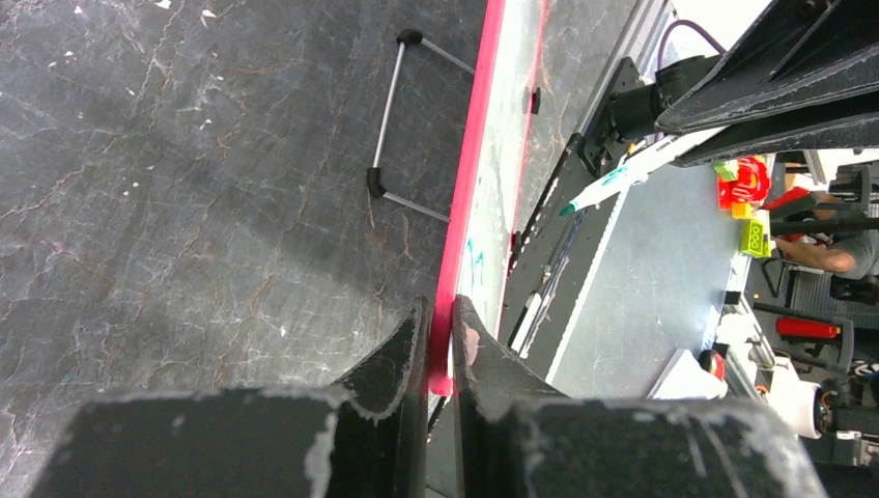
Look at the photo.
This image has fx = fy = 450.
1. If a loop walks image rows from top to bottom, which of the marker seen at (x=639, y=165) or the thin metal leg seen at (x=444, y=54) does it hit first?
the thin metal leg
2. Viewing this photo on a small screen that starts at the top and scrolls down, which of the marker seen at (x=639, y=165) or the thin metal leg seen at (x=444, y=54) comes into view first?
the thin metal leg
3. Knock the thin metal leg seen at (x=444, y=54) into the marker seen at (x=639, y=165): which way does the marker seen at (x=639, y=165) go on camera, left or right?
right
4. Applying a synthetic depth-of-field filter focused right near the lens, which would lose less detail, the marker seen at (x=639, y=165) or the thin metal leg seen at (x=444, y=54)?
the marker
